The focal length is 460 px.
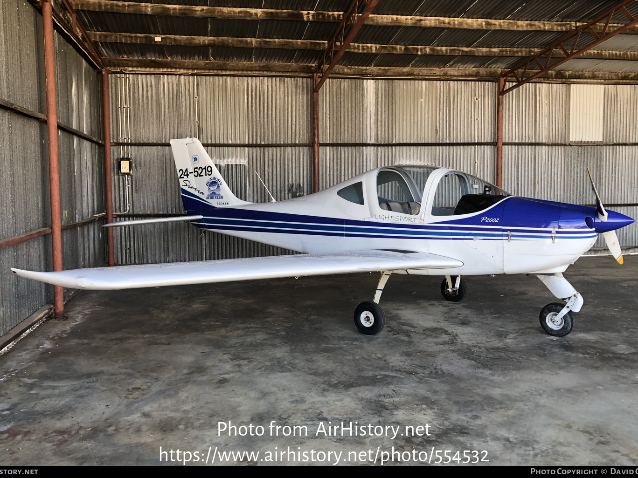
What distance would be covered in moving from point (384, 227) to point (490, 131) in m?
7.73

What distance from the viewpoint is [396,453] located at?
3.15m

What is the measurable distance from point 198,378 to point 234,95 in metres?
8.75

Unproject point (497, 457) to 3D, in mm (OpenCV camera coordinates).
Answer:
(1204, 1473, 3084)

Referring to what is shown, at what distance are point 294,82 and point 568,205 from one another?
26.3ft

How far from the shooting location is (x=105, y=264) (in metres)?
11.1

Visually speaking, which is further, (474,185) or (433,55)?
(433,55)

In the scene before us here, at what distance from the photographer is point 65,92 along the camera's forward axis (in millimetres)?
8140

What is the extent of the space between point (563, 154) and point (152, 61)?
1128cm

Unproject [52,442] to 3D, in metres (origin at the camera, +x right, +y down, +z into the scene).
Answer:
(-1.90, 1.45, 3.30)

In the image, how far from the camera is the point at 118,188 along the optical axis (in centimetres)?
1134

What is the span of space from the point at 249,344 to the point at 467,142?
30.9 ft

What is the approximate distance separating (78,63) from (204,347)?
693cm

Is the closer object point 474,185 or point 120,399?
point 120,399

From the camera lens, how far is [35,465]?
9.88 ft

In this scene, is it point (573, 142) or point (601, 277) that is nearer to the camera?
point (601, 277)

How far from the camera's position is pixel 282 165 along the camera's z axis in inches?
469

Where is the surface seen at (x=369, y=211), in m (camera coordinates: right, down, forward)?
(0.74, -0.41, 6.77)

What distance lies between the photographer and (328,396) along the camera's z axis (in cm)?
408

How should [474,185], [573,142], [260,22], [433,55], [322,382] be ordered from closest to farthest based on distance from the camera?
[322,382], [474,185], [260,22], [433,55], [573,142]

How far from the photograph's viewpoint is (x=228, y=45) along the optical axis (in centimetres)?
1006

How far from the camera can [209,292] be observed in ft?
28.9

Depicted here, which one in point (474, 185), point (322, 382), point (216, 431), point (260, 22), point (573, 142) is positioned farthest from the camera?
point (573, 142)
